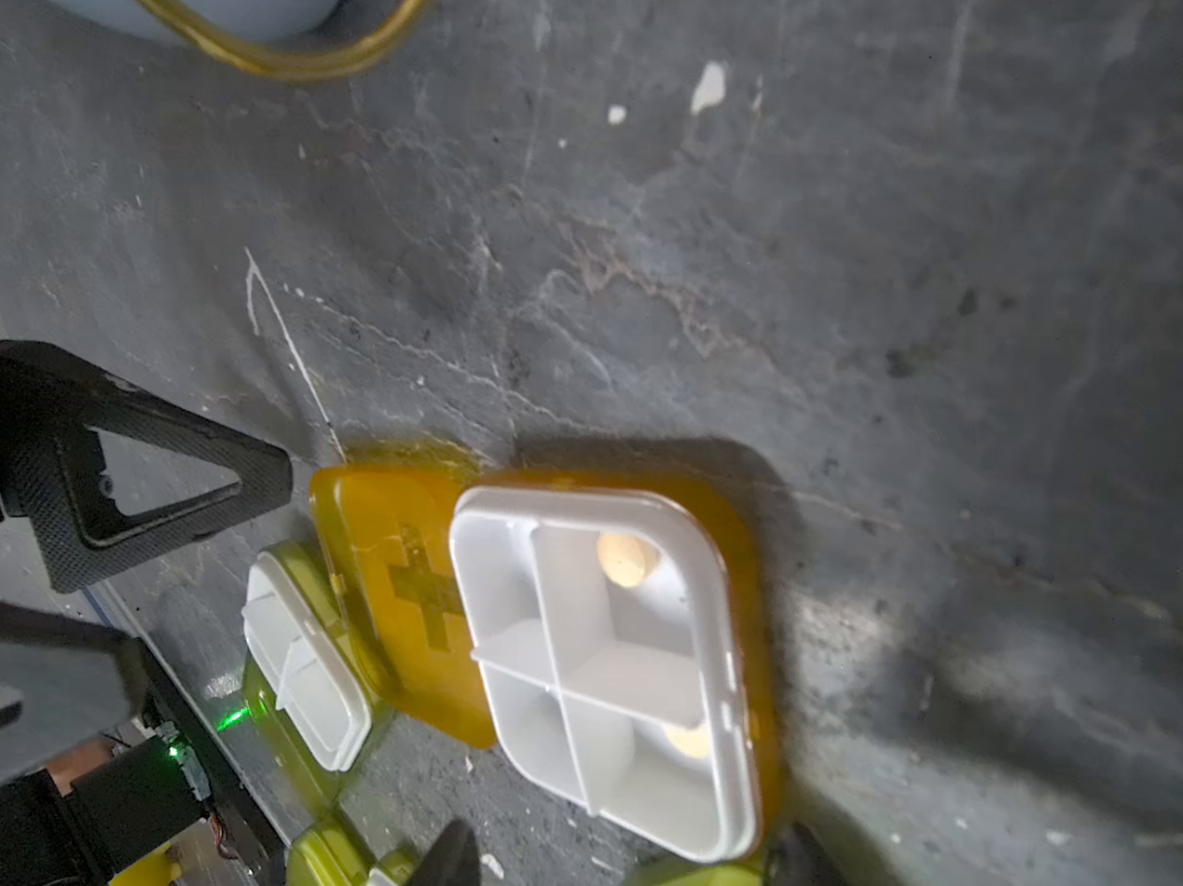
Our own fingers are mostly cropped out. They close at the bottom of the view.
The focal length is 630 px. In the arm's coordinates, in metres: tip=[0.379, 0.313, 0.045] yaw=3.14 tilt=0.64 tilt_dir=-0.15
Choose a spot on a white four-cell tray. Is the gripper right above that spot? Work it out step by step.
White four-cell tray: at (607, 667)
Spot straight below the gripper: (704, 767)
Gap right in the picture: about -0.023 m
Gap up in the picture: about 0.008 m
Picture right, in the arm's axes = (cos(yaw), sin(yaw)) = (cos(3.14), sin(3.14)) = (-1.000, 0.002)
Picture up, in the arm's axes = (-sin(yaw), cos(yaw)) = (-0.002, -1.000)
Move = gap right * picture right + gap up * picture up = -0.023 * (-1.000, 0.002) + 0.008 * (-0.002, -1.000) = (0.023, -0.008) m
Target = tip + move = (0.379, 0.313) + (0.023, -0.008) = (0.402, 0.305) m
Length of the move = sqrt(0.023^2 + (-0.008)^2) = 0.024 m
Lined up (within 0.02 m)? 0.024 >= 0.02, so no
